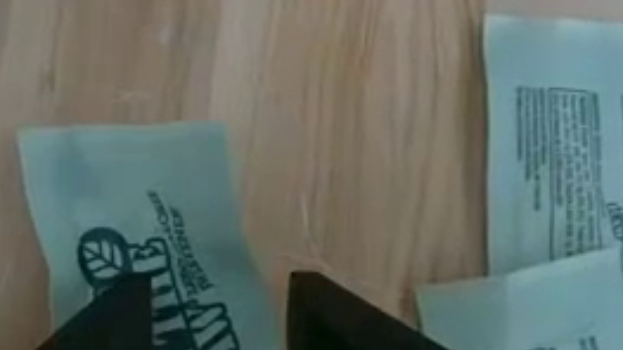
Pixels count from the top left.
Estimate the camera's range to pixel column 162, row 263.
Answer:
4.2 inches
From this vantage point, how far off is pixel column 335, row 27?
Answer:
4.8 inches
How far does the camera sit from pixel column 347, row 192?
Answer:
4.7 inches
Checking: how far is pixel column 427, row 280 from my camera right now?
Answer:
4.8 inches
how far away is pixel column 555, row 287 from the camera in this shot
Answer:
4.9 inches
